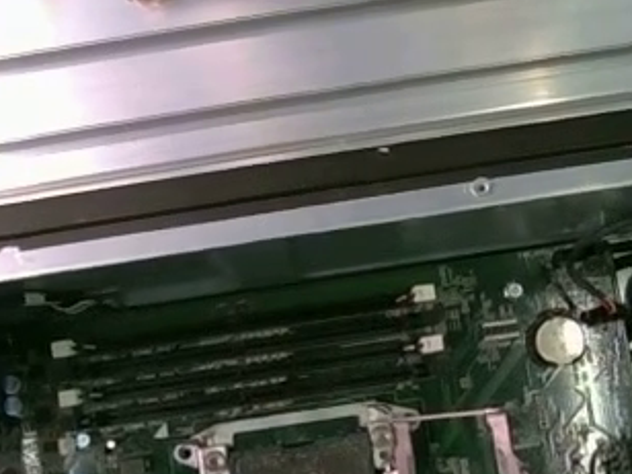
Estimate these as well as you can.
Prompt: Give the depth of pixel 538,376 relative to the camera.
Response: The camera is 13.3 in from pixel 538,376.

Prompt: Does pixel 191,384 appear closer to the camera than pixel 450,50 in this picture? Write 1 for yes and 0 for no.
Response: 1

Prompt: what depth is pixel 173,339 at
Response: Roughly 13.3 in from the viewpoint.

Prompt: How far from the camera would you say pixel 319,317 is?
Response: 13.4 in or so.

Prompt: For this image, determine the depth of pixel 589,374.
Response: Approximately 13.3 in.

Prompt: How far away from the viewer does pixel 526,319 sit?
Response: Pixel 526,319 sits about 13.5 in away.

Prompt: How much is the distance from pixel 319,317 to pixel 450,50?
Response: It comes to 5.5 in.

